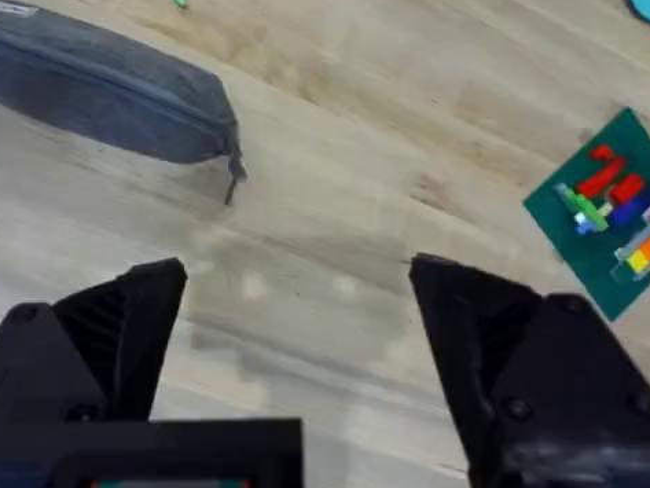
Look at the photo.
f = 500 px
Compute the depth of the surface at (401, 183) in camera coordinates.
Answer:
Approximately 48.5cm.
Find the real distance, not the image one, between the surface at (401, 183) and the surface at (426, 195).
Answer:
Approximately 2.8cm.
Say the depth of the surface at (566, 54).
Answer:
Approximately 52.9cm.
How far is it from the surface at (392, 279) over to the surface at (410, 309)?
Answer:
Approximately 3.4cm.
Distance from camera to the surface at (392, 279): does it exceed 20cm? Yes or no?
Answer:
Yes.
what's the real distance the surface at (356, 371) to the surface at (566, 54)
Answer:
Approximately 38.7cm.
